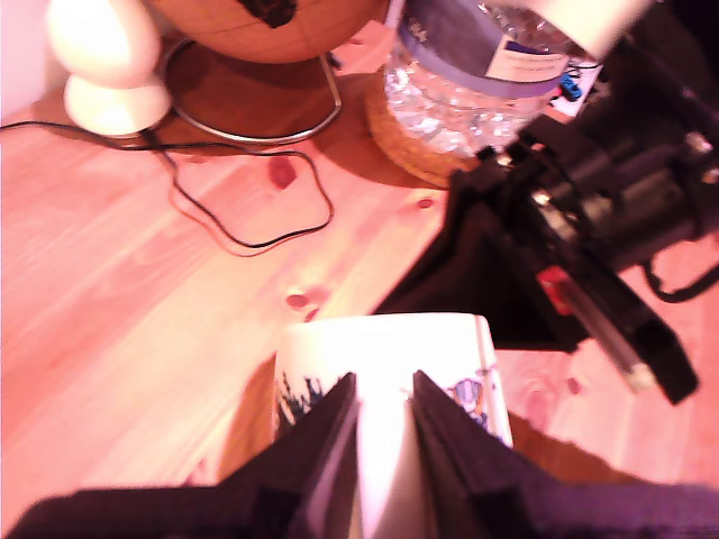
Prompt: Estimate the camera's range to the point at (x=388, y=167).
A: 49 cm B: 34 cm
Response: A

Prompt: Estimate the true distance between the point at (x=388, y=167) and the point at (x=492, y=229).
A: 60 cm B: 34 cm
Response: B

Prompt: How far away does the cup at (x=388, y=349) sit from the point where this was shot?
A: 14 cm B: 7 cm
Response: A

